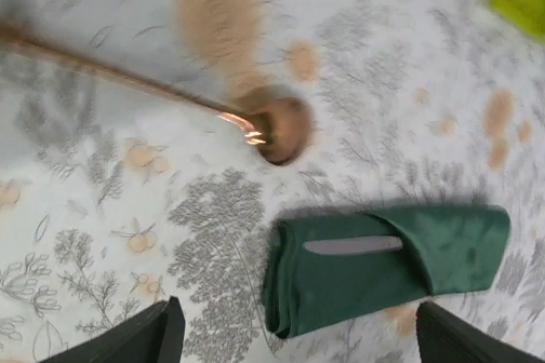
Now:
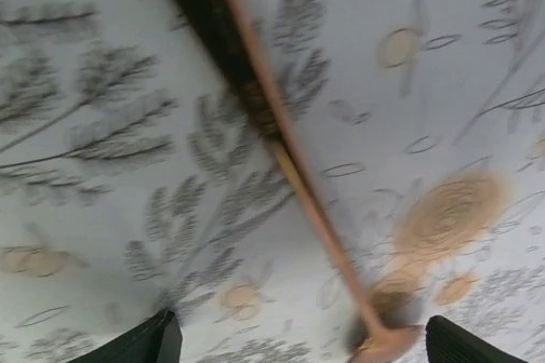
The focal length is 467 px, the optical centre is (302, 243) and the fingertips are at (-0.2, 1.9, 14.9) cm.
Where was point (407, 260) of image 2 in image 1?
[226, 63]
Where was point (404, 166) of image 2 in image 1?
[133, 9]
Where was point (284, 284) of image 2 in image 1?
[160, 131]
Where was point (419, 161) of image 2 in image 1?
out of view
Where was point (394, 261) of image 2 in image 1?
[218, 70]
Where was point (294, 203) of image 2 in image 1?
[98, 75]
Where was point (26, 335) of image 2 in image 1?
[45, 246]
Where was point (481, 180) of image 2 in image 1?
out of view
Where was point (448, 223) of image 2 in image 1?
[219, 20]
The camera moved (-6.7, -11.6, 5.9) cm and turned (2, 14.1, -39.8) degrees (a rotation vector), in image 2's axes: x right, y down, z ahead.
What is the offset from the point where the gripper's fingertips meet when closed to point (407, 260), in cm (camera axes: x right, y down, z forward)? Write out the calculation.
Same point in image 1: (226, 63)
Lens distortion: small
With the camera's turn undone = (226, 63) rotated by (-2, -14.1, 39.8) degrees = (248, 29)
Disparity in y = 29 - 260 = -231 px
Pixels from centre = 29 - 243 = -214 px
Depth = (focal length * move down - pixels from centre * move ahead) / disparity = (467 * (-11.6) - (-214) * 5.9) / (-231) = (-5417.2 - (-1262.6)) / (-231) = -4154.6 / (-231) = 18.0 cm
Right of the camera = (x - centre x) * depth / focal length = (407 - 302) * 18.0 / 467 = 4.0 cm
Down from the camera = (y - centre y) * depth / focal length = (260 - 243) * 18.0 / 467 = 0.7 cm
Offset = (right, down, depth) - fingertips = (4.0, 0.7, 18.0) - (-0.2, 1.9, 14.9) = (4.2, -1.2, 3.1) cm
Would closing now pinch that exact spot? no
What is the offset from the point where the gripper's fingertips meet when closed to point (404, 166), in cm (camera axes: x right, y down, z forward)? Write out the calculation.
Same point in image 1: (133, 9)
Lens distortion: small
With the camera's turn undone = (133, 9) rotated by (-2, -14.1, 39.8) degrees = (209, -84)
Disparity in y = -84 - 166 = -250 px
Pixels from centre = -84 - 243 = -327 px
Depth = (focal length * move down - pixels from centre * move ahead) / disparity = (467 * (-11.6) - (-327) * 5.9) / (-250) = (-5417.2 - (-1929.3)) / (-250) = -3487.9 / (-250) = 14.0 cm
Right of the camera = (x - centre x) * depth / focal length = (404 - 302) * 14.0 / 467 = 3.1 cm
Down from the camera = (y - centre y) * depth / focal length = (166 - 243) * 14.0 / 467 = -2.3 cm
Offset = (right, down, depth) - fingertips = (3.1, -2.3, 14.0) - (-0.2, 1.9, 14.9) = (3.3, -4.2, -0.9) cm
Would closing now pinch that exact spot? no
